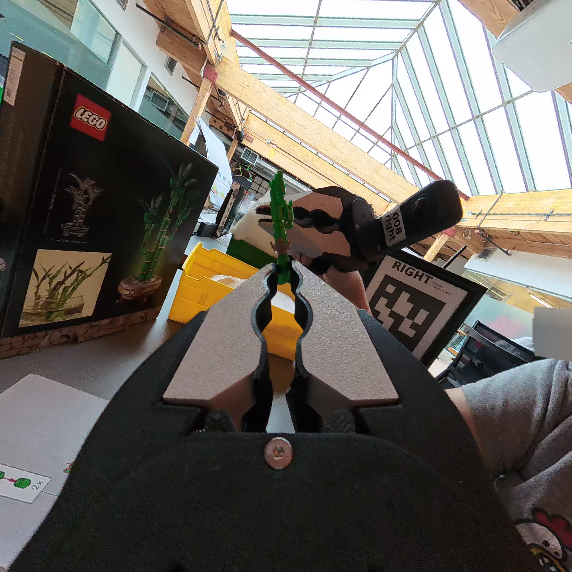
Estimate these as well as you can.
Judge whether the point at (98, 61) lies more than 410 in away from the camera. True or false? False
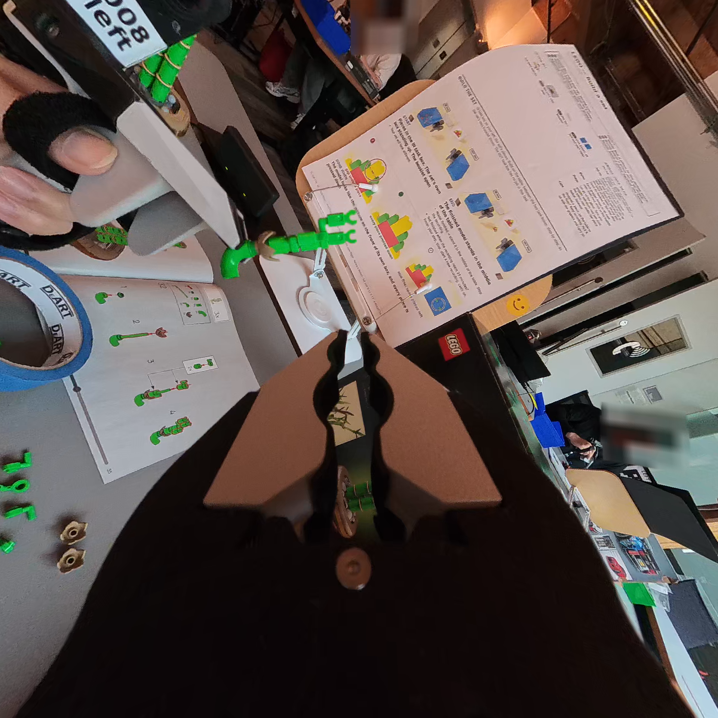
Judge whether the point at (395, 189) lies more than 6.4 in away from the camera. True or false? True
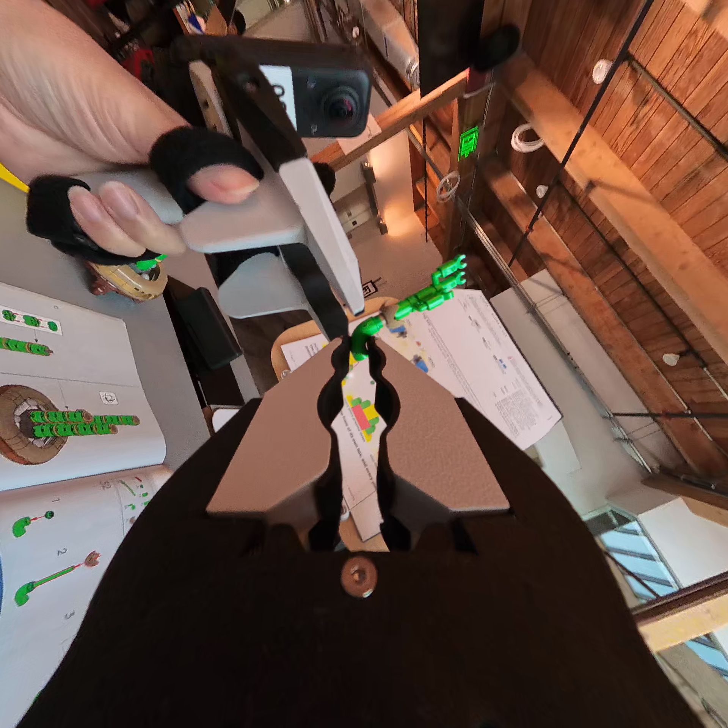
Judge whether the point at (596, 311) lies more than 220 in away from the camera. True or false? False
